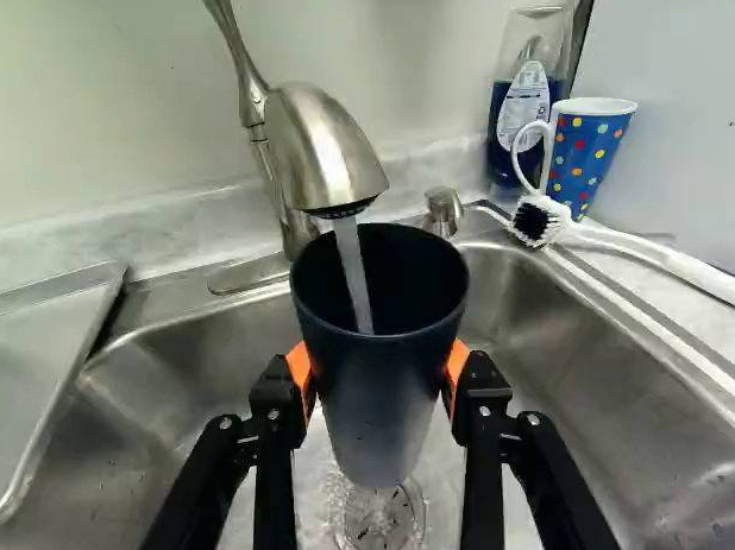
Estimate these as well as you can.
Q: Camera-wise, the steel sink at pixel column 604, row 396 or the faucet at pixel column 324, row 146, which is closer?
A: The faucet.
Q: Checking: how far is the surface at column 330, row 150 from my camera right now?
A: 13.2 centimetres.
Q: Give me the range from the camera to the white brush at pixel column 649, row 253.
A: 30.9 centimetres.
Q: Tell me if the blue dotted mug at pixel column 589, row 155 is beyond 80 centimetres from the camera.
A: No.
